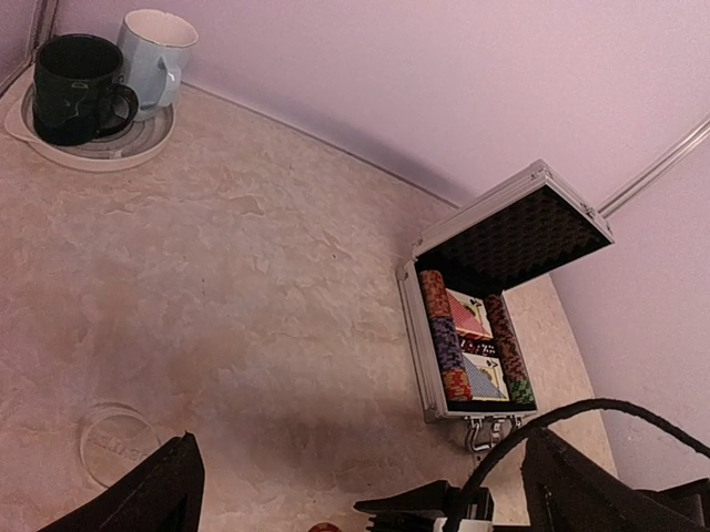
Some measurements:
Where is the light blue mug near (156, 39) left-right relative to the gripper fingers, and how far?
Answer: left: 7.8in
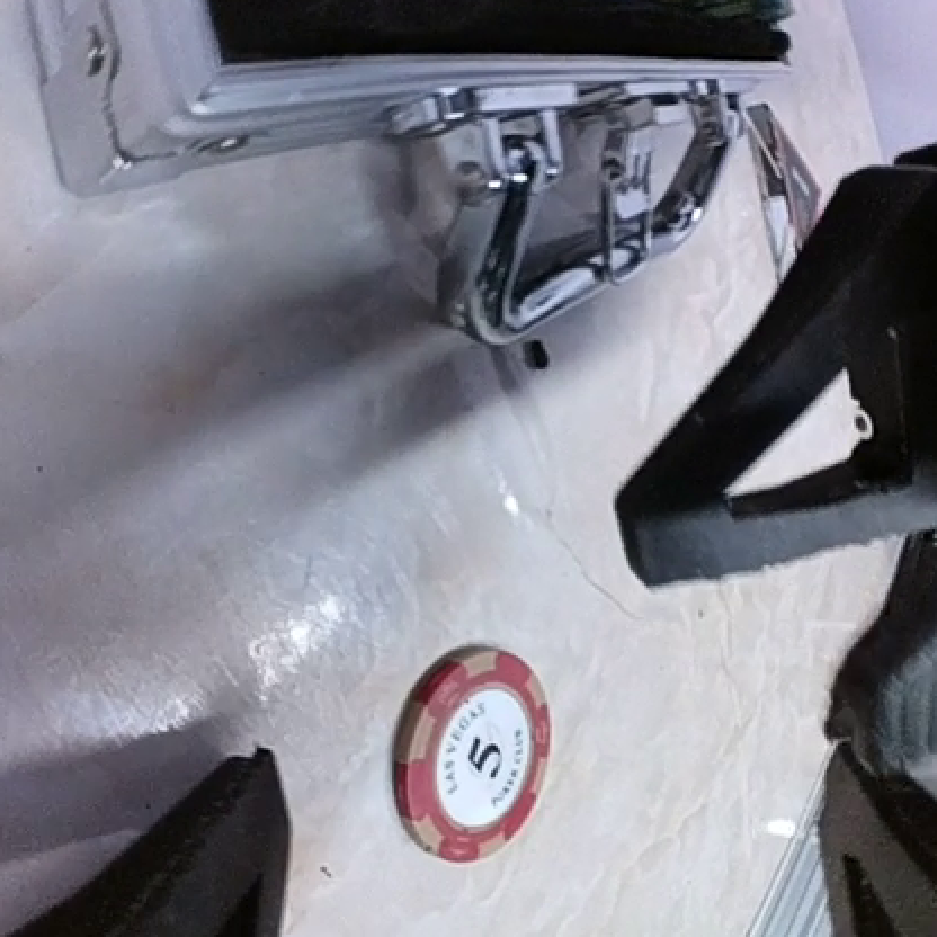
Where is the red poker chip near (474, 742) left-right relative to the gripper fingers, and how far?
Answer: left: 0.5in
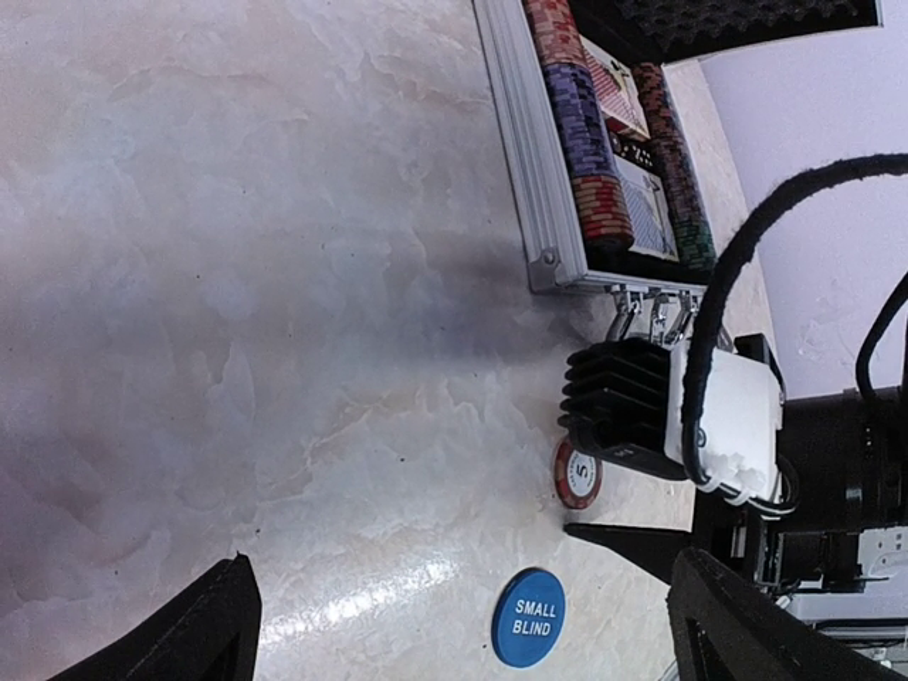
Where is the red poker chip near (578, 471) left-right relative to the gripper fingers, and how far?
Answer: right: 2.4in
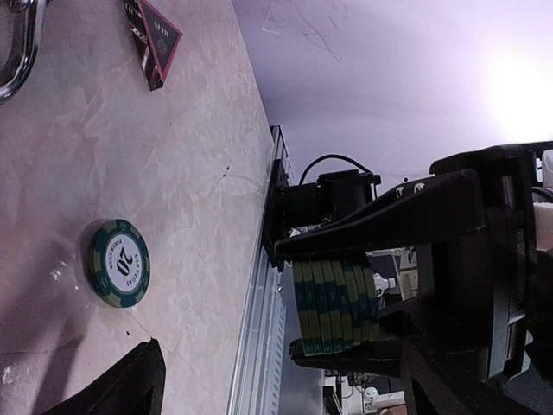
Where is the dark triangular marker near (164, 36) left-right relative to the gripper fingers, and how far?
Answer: left: 3.0in
